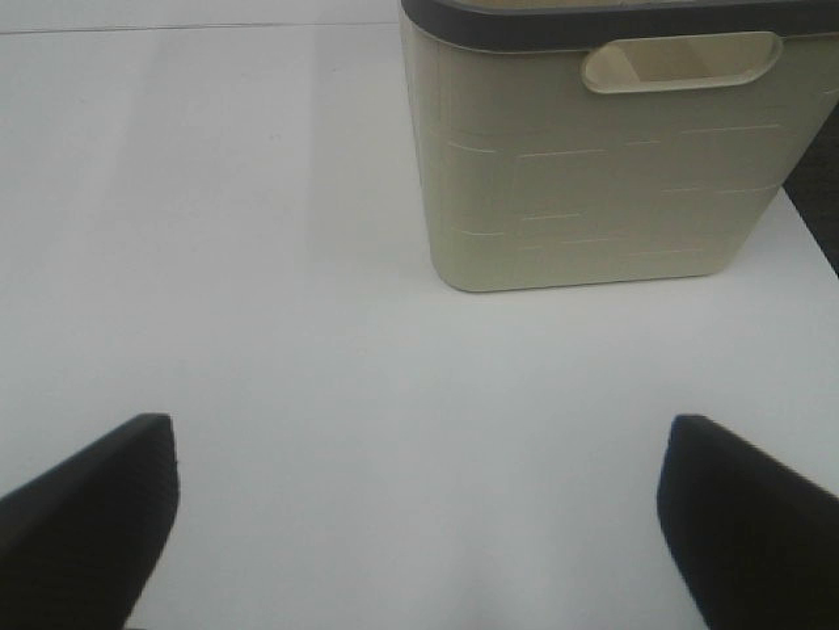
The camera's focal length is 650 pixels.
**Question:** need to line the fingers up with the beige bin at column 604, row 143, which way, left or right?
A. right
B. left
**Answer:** A

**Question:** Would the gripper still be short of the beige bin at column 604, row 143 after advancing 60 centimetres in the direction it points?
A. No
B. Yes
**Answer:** A

